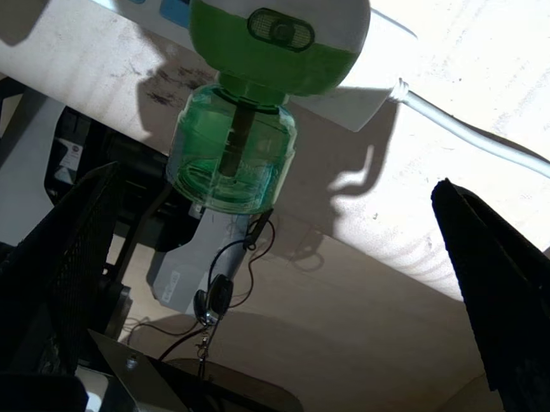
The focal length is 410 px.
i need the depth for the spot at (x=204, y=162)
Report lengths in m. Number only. 0.137
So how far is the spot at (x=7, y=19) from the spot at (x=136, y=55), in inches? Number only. 2.8
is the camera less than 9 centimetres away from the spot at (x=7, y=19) Nope.
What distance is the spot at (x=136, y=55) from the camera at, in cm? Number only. 21.1
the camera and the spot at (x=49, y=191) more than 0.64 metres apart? Yep.
